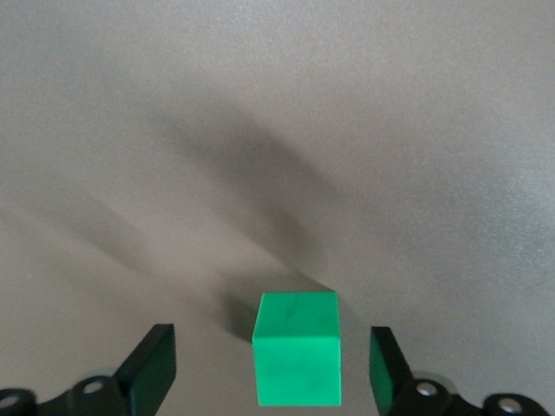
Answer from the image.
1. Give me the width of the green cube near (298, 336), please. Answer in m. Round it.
Just about 0.03 m.
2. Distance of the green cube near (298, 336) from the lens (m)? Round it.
Depth: 0.15 m.
